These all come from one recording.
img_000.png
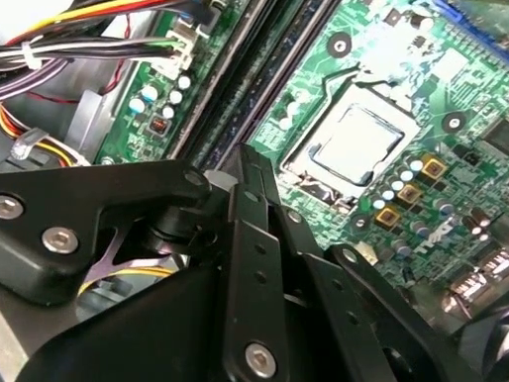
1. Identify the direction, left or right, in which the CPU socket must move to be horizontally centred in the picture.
Left.
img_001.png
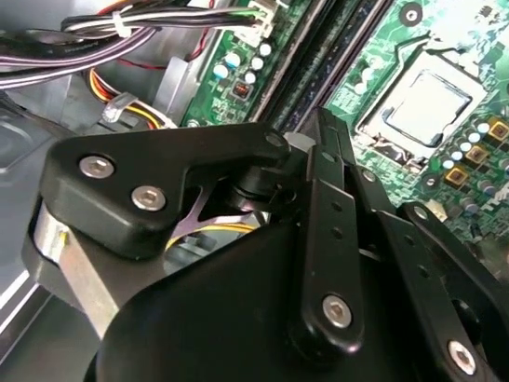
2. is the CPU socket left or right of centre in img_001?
Right.
